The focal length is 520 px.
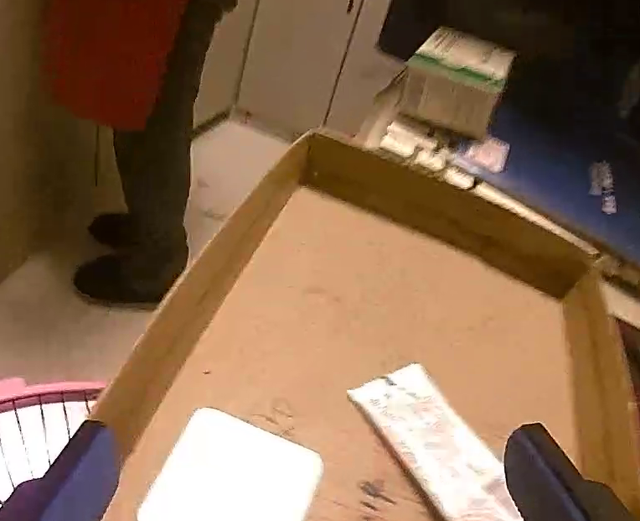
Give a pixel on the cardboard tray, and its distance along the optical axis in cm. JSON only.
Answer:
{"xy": [436, 207], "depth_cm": 31.2}

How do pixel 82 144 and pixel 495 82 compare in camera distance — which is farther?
pixel 82 144

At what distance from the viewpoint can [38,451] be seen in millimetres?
272

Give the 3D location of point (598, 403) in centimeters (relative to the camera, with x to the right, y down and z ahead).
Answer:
(14.3, 7.3, 23.0)

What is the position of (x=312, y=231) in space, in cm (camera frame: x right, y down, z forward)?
(-0.4, -1.6, 28.8)

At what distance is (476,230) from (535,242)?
39 mm

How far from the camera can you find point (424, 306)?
268 mm

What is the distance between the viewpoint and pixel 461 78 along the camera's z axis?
340mm

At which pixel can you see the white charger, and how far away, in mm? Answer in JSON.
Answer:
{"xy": [229, 507], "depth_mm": 134}

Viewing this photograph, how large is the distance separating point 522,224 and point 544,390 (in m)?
0.107

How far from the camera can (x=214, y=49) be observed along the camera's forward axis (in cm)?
146.5

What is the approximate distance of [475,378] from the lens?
0.239m

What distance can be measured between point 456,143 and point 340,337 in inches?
7.73

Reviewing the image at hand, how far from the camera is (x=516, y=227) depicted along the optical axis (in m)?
0.305

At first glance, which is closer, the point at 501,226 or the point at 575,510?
the point at 575,510

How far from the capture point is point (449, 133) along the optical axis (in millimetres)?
368

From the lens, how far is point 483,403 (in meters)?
0.227

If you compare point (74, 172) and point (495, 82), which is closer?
point (495, 82)

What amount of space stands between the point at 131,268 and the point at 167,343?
88.3 cm
